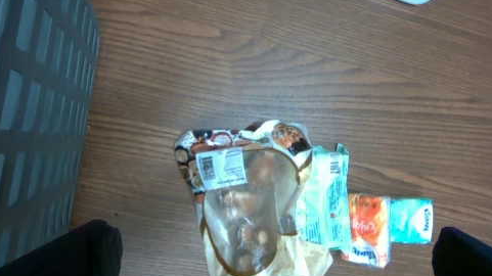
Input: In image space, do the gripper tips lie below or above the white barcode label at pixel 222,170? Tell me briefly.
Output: The gripper tips appear below the white barcode label at pixel 222,170 in the frame.
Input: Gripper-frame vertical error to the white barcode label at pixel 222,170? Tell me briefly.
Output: The gripper should go 0.119 m down.
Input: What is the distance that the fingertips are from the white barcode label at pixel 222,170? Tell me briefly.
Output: About 0.248 m.
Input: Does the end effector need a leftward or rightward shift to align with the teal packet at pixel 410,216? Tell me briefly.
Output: The answer is right.
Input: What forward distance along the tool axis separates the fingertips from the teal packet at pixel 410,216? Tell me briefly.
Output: 0.239 m along the approach axis.
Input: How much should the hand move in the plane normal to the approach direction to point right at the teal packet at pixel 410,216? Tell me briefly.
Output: Move the gripper 0.165 m right and 0.204 m down.
